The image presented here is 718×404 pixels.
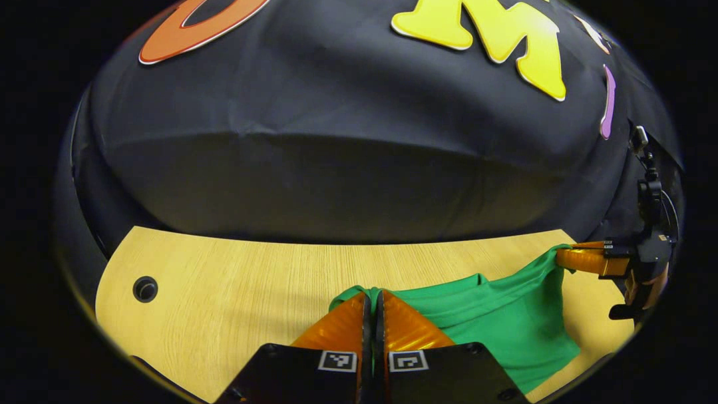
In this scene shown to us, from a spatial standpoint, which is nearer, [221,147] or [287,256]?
[221,147]

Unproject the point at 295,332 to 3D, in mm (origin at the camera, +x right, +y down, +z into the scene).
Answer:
(-67, 144, 166)

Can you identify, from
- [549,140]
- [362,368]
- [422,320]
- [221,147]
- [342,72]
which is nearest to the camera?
[362,368]

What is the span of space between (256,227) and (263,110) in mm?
178

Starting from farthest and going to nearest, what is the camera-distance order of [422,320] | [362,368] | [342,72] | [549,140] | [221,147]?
[549,140] → [221,147] → [342,72] → [422,320] → [362,368]

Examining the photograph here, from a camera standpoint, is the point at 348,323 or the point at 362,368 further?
the point at 348,323

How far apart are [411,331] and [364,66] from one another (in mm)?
258

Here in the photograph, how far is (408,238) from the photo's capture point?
324mm

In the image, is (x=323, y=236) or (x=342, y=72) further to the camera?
(x=323, y=236)

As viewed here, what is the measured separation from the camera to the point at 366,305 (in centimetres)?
11.7

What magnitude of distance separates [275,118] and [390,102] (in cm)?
12.7

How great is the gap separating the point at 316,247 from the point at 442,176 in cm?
20.7

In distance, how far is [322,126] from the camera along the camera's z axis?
8.43 inches

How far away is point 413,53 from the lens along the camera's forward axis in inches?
7.01

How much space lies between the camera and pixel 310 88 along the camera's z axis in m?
0.19

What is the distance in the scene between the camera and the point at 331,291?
226mm

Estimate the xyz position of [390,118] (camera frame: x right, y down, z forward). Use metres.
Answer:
(0.034, -0.105, 0.217)

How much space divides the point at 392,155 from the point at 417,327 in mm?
203

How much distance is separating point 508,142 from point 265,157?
324 millimetres

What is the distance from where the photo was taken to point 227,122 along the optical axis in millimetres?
195

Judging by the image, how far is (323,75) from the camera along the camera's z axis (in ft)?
0.61

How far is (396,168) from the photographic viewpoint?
0.820 ft

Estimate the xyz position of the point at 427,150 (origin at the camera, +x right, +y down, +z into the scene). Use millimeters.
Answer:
(81, -72, 240)
